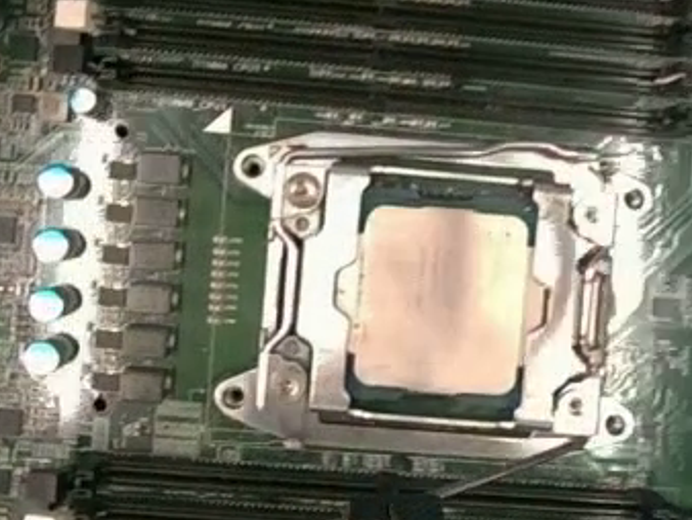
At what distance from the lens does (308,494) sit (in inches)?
7.94

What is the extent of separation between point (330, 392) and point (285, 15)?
0.092 m

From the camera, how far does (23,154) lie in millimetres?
196

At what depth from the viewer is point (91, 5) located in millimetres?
178

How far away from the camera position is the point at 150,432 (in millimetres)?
201

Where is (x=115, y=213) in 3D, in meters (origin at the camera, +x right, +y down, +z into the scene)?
(-0.056, -0.011, 0.197)

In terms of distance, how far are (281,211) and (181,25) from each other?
0.051 m

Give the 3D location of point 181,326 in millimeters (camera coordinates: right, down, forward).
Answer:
(-40, 16, 200)

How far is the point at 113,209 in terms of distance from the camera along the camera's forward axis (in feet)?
0.646

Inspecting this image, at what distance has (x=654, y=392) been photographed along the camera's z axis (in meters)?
0.207

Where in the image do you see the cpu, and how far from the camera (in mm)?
(443, 301), 195 mm

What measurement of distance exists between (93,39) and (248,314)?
0.075m

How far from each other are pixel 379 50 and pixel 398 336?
0.229 ft

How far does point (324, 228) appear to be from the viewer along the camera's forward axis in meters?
0.195

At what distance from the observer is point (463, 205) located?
0.647 ft
